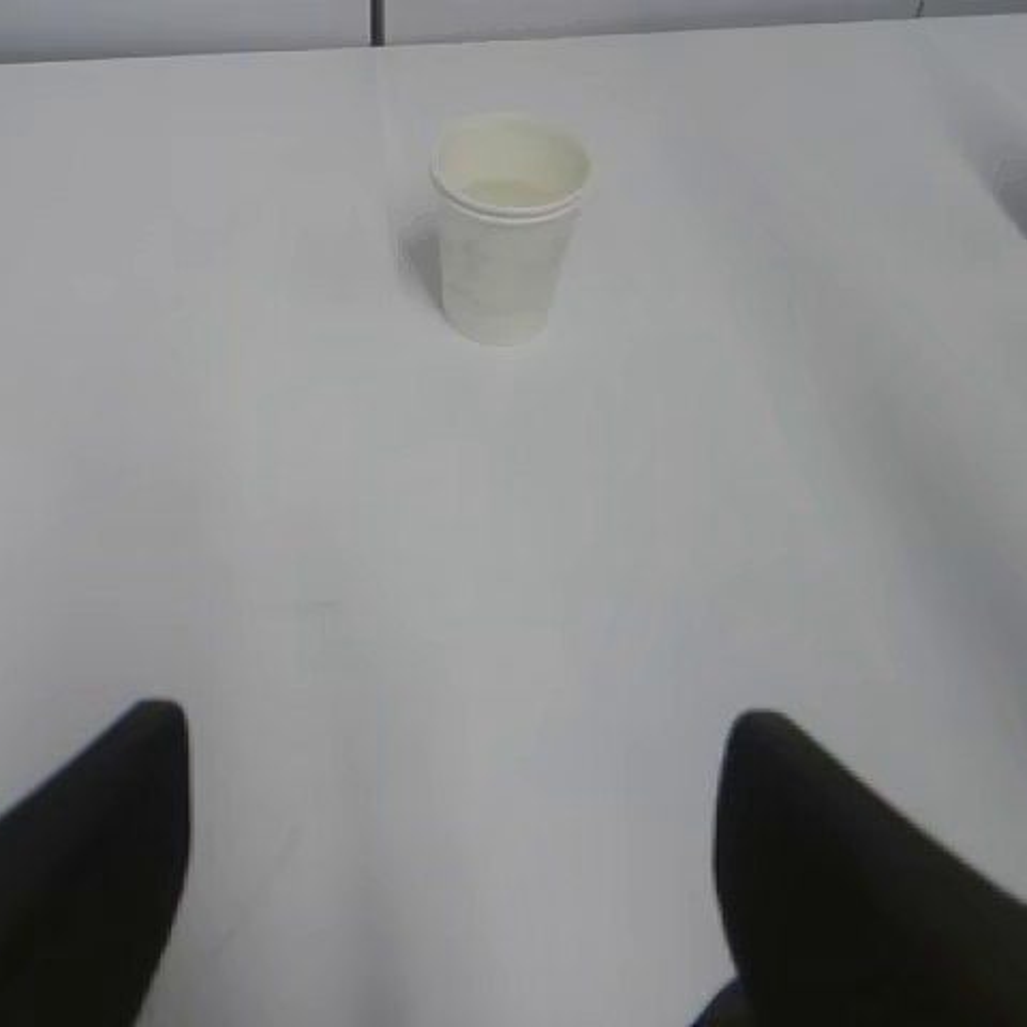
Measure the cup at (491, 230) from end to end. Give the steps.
Real size ~ 10.1 cm
Edges: (462, 335), (524, 117)
Size in the image = sqrt((524 - 462)**2 + (335 - 117)**2) = 227 px
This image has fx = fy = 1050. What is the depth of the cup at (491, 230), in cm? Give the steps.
Distance from the camera = focal length * real size / size in the image = 1050 * 10.1 / 227 = 46.7 cm
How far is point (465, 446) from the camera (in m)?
0.453
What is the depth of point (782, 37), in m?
0.688
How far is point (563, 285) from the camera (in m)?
0.523
